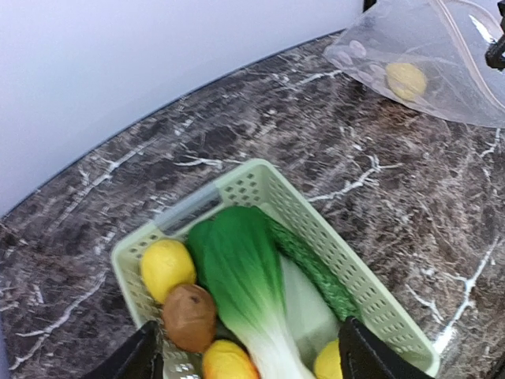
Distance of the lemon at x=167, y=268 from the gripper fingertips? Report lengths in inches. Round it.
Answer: 8in
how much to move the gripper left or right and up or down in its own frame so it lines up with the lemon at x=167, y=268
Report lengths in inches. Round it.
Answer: left 3in, down 4in
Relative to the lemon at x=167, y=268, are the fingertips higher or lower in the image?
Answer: lower
